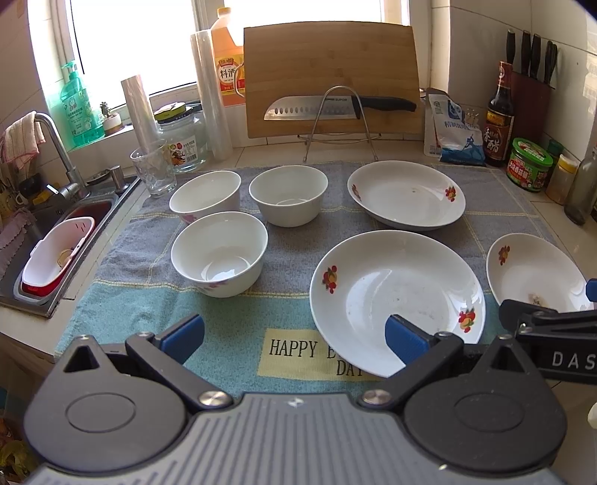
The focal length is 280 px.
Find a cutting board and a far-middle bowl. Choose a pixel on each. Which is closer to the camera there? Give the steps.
Cutting board: at (330, 78), depth ≈ 46.8 cm
Far-middle bowl: at (288, 195), depth ≈ 42.1 cm
Depths: 42.1 < 46.8
Answer: far-middle bowl
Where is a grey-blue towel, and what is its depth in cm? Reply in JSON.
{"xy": [157, 313], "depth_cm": 29.6}
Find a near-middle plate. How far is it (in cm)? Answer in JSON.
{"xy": [396, 295], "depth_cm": 28.4}
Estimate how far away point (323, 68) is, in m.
0.461
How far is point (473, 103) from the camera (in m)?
0.508
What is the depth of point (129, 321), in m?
0.292
